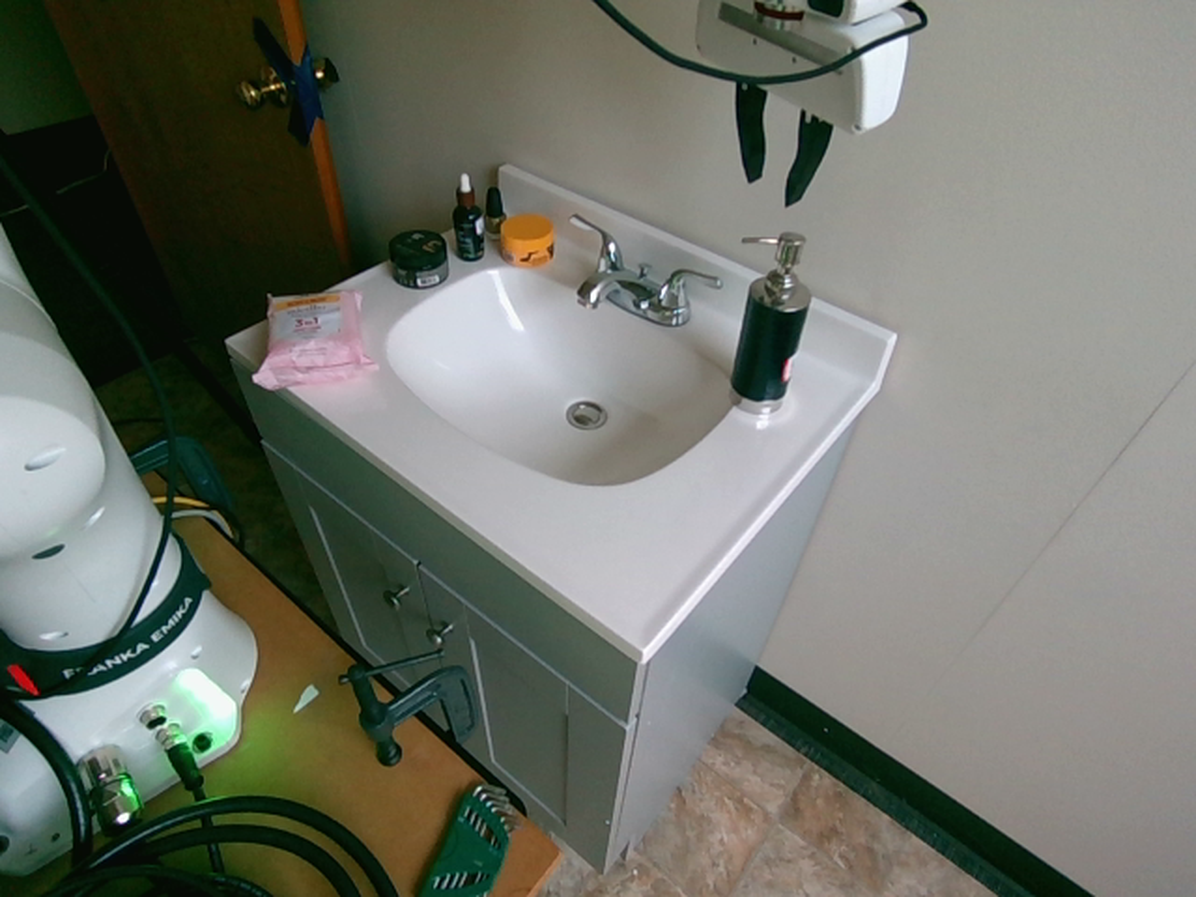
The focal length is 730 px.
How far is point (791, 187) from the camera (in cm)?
64.7
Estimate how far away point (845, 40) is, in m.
0.52
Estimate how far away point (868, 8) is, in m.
0.48
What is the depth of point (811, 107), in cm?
58.3
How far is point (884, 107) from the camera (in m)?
0.54
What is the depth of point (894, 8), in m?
0.50
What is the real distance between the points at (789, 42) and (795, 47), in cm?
0.8
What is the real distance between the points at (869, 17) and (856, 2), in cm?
1.7
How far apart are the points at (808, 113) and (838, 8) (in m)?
0.10
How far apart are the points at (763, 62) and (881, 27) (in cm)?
11.2
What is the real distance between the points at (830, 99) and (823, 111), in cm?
1.3
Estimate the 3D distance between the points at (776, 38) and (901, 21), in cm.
9.8
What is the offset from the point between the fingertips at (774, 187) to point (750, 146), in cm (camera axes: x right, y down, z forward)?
-2.5, -3.3, -1.3
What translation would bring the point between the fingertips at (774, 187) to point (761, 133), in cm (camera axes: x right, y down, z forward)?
-1.6, -4.4, -1.5
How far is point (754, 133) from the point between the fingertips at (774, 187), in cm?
5.2
